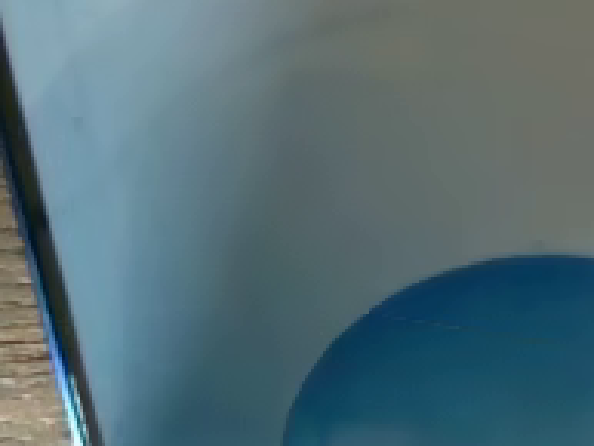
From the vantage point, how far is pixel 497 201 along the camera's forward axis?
0.067 meters

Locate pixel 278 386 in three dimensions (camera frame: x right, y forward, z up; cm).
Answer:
(-0.1, 7.7, -1.2)

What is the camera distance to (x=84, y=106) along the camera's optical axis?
7.2cm

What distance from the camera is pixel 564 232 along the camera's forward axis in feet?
0.217

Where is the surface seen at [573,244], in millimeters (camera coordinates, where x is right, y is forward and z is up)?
(19, 66, -1)

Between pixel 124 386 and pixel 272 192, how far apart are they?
0.021 m

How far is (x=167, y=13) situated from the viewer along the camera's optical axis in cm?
6.8

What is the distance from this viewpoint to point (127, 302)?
77 mm

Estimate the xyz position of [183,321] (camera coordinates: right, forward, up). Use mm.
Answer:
(-8, 77, -7)

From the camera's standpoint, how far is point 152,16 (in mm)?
68

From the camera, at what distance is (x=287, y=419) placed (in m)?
0.078

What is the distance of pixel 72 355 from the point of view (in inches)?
3.18

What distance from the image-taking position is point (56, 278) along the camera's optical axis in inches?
3.08

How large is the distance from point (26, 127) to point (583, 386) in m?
0.042
